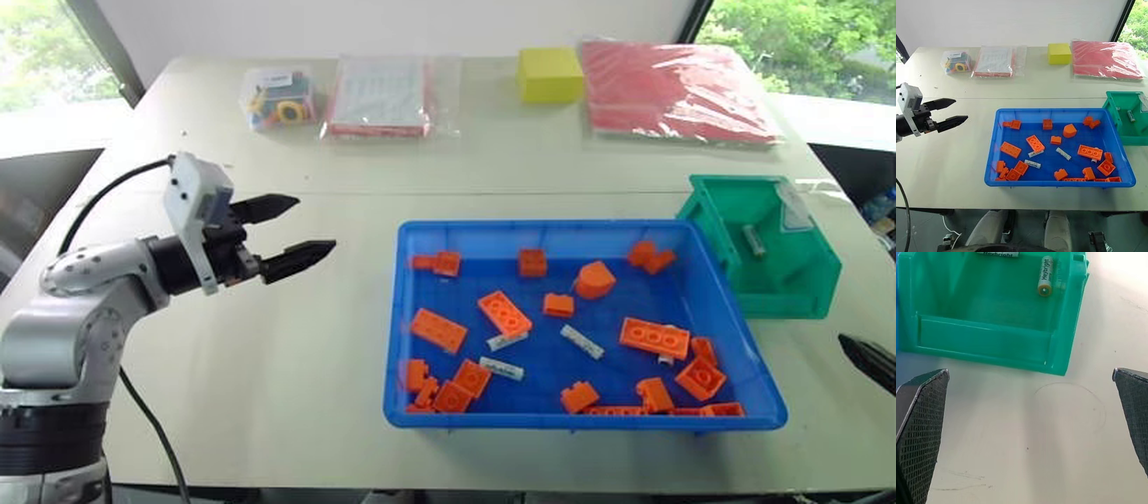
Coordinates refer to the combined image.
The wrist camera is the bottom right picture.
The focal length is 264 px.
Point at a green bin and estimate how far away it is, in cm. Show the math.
Pixel: (983, 339)
Edge pixels: (898, 289), (1084, 289)
Span in the image = 1084 - 898 = 186 px
Physical span ≈ 12.8 cm
Distance = focal length × physical span / span in the image = 264 × 12.8 / 186 = 18.2 cm
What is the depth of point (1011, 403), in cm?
18.7
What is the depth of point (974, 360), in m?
0.208
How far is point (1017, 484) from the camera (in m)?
0.156
